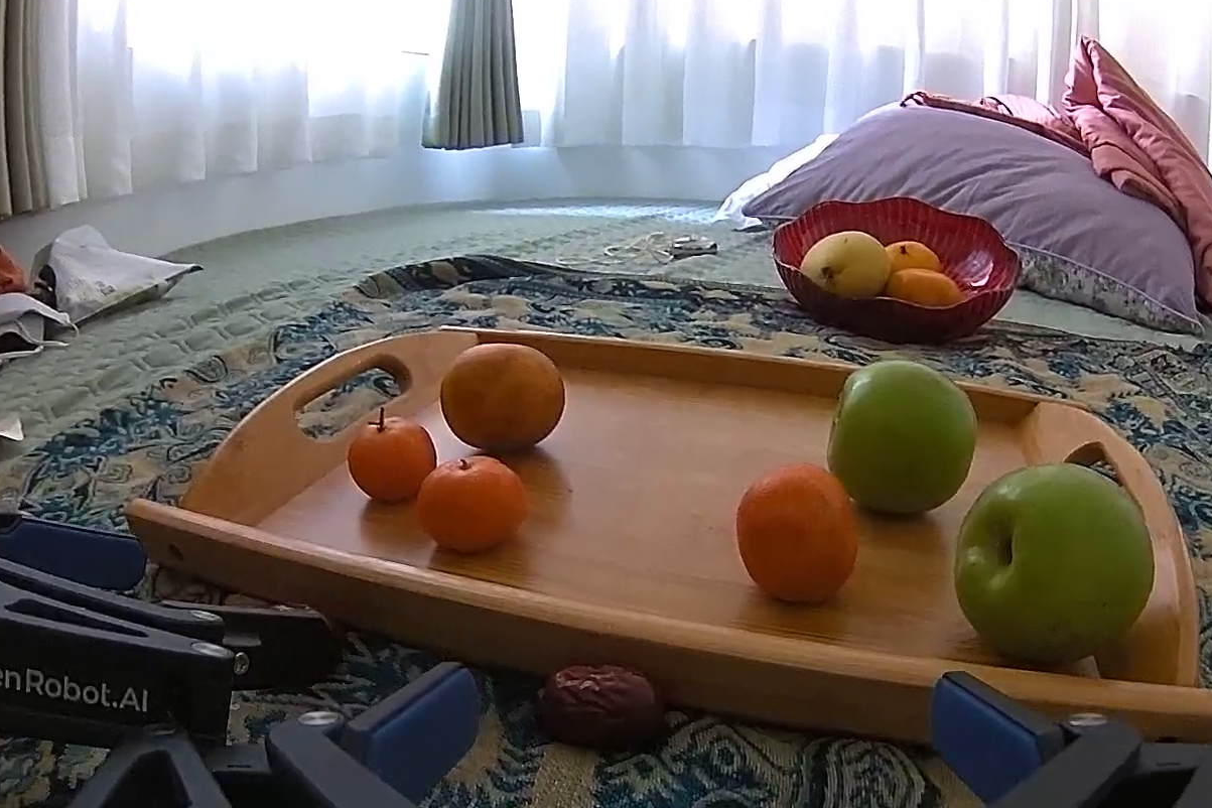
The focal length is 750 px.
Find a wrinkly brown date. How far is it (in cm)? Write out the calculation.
Pixel: (602, 703)
Opposite edges: (600, 665), (600, 751)
Size in pixels = 751 - 665 = 86 px
True size ≈ 2.1 cm
Distance from the camera = focal length * true size / size in pixels = 750 * 2.1 / 86 = 18.3 cm
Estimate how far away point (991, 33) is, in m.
1.354
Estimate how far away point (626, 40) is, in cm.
159.0
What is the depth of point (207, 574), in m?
0.218
